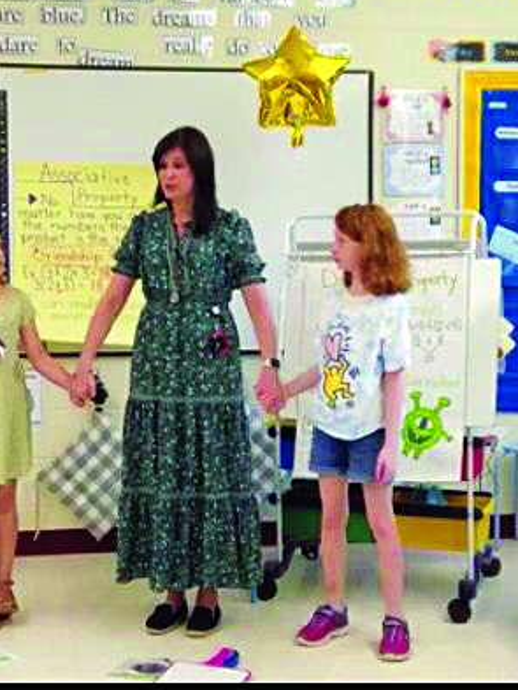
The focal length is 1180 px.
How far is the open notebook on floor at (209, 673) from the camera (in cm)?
327.5
